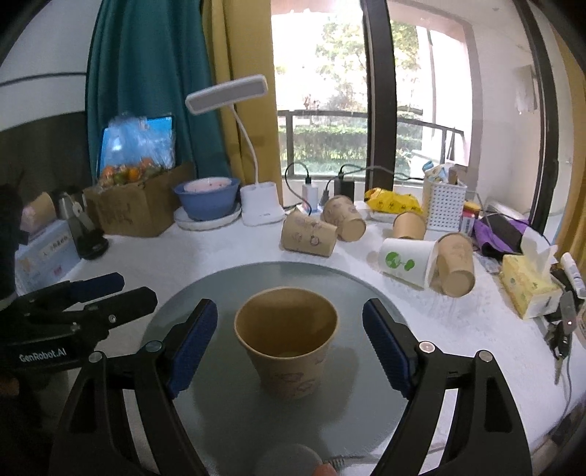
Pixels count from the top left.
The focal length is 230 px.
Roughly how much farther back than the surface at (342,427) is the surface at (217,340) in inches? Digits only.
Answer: 3.6
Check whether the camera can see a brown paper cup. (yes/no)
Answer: yes
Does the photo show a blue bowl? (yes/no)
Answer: yes
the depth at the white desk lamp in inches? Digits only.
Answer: 21.5
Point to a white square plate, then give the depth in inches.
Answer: no white square plate visible
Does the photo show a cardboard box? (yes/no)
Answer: yes
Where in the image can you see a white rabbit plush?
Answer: not found
